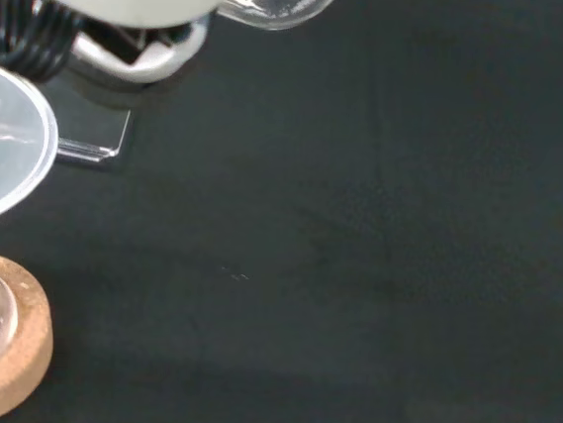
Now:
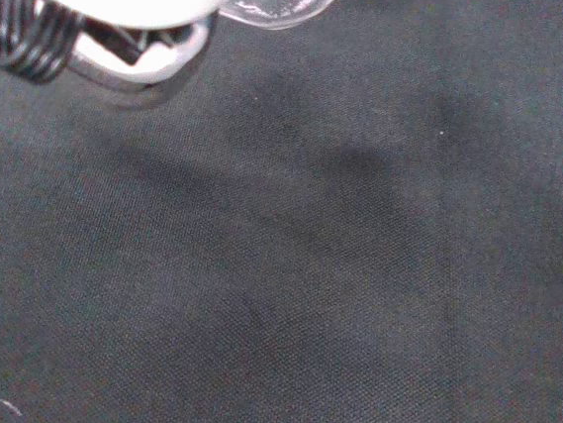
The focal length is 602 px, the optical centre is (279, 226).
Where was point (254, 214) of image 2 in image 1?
[319, 212]
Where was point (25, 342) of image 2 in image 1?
[245, 252]
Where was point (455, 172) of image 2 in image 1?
[392, 200]
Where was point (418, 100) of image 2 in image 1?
[375, 172]
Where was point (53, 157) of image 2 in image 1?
[237, 188]
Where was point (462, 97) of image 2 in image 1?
[392, 172]
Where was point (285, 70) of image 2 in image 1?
[321, 157]
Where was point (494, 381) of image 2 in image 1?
[411, 270]
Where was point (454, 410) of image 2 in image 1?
[398, 279]
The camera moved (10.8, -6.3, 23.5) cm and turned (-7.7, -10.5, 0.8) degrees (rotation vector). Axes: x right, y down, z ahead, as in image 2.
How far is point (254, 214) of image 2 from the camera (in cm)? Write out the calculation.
In image 1: (319, 212)
Lens distortion: small
Without the rotation = (319, 212) rotated by (7.7, 10.5, -0.8) degrees = (433, 127)
Shift in x = 433 - 254 = 179 px
Pixels from centre = 433 - 279 = 154 px
Depth = (focal length · move right - pixels from centre · move ahead) / shift = (602 · 10.8 - 154 · 23.5) / 179 = (6501.6 - 3619) / 179 = 2882.6 / 179 = 16.1 cm
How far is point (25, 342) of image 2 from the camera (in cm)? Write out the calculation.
In image 1: (245, 252)
Lens distortion: small
Without the rotation = (245, 252) rotated by (7.7, 10.5, -0.8) degrees = (356, 170)
Shift in x = 356 - 25 = 331 px
Pixels from centre = 356 - 279 = 77 px
Depth = (focal length · move right - pixels from centre · move ahead) / shift = (602 · 10.8 - 77 · 23.5) / 331 = (6501.6 - 1809.5) / 331 = 4692.1 / 331 = 14.2 cm
